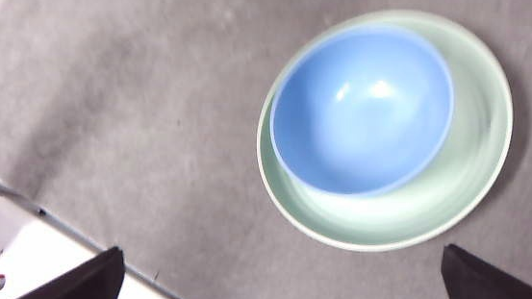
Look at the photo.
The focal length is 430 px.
object width the blue bowl (inches) ... 5.3
distance the blue bowl at (362,112) to the green plate at (400,218) (inches) ... 4.0
